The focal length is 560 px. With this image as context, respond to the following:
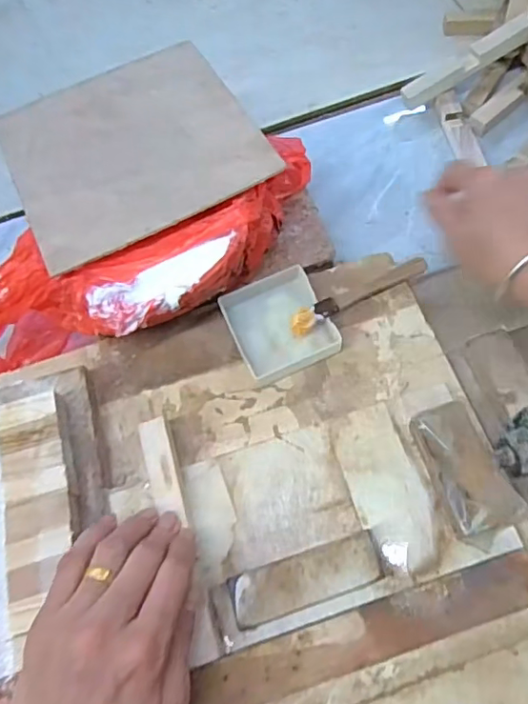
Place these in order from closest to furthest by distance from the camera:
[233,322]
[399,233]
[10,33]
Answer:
1. [233,322]
2. [399,233]
3. [10,33]

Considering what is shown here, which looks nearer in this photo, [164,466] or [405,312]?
[164,466]

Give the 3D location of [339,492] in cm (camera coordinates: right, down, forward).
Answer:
(5.1, 9.3, 37.5)

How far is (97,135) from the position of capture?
438mm

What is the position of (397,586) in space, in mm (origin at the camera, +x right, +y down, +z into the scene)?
(83, 144, 347)

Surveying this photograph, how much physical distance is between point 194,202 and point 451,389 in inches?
9.02

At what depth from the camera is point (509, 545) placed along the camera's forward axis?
351mm

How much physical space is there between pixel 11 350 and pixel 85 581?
254mm

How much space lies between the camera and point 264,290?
0.430 metres

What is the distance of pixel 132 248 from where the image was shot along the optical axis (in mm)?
394

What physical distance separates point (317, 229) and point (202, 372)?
15.9 cm

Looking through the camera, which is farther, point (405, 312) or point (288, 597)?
point (405, 312)

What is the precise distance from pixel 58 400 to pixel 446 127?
44.1 centimetres

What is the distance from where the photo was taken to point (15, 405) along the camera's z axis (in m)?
0.382

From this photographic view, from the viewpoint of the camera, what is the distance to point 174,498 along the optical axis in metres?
0.363

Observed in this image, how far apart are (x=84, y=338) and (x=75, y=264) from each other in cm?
9.9

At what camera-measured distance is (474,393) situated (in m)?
0.406

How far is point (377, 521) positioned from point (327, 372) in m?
0.109

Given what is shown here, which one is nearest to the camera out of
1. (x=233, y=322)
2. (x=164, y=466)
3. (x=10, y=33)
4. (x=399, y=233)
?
(x=164, y=466)

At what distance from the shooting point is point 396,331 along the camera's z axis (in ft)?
1.379

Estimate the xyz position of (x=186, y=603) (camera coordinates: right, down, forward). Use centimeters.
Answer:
(-4.2, 13.7, 31.2)

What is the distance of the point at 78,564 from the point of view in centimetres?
30.5

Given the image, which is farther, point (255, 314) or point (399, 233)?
point (399, 233)
